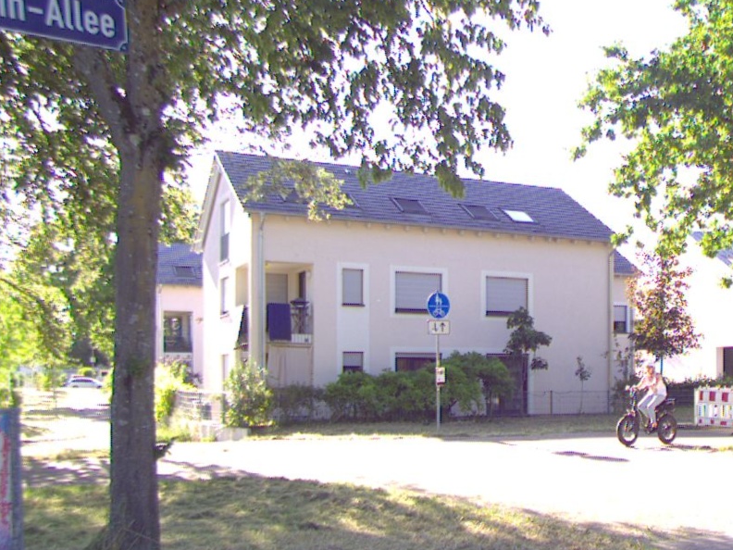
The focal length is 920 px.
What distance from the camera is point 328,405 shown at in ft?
107

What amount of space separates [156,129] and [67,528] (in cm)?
345

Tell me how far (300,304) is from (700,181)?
56.4ft

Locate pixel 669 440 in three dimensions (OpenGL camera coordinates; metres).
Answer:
(6.19, -3.23, -17.98)

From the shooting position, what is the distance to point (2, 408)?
3.68 metres

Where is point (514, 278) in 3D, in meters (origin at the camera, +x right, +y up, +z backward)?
(5.77, -0.08, -35.49)

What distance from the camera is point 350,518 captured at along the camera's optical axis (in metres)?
8.37

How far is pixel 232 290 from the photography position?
34979 millimetres

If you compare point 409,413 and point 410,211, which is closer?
point 409,413

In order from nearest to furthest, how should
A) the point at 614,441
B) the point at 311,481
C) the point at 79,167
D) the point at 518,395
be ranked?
the point at 311,481
the point at 614,441
the point at 79,167
the point at 518,395

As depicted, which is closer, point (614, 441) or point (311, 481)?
point (311, 481)

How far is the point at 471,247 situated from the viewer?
114 feet

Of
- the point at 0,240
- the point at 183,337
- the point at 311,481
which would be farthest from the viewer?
the point at 183,337

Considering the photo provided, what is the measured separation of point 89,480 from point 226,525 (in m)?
4.56

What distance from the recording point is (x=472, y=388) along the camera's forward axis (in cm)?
3020

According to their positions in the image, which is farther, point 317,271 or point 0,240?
point 317,271

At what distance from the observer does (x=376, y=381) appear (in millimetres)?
30489

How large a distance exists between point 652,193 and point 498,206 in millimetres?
17535

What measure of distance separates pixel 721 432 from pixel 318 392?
44.7 feet

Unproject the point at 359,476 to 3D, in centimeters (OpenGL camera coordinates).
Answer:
(-9, -266, -1264)

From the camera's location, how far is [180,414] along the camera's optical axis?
33.9m

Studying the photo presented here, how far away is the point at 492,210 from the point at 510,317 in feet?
16.7

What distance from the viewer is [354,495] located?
32.3 feet
